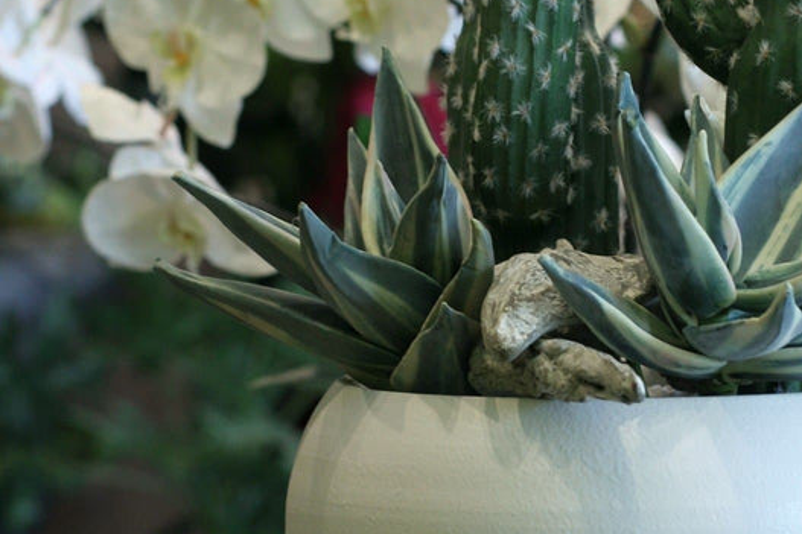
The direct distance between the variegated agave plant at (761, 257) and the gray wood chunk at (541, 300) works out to 75 mm.
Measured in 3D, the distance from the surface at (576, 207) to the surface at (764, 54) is 92 mm.
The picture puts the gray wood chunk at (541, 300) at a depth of 835 mm.
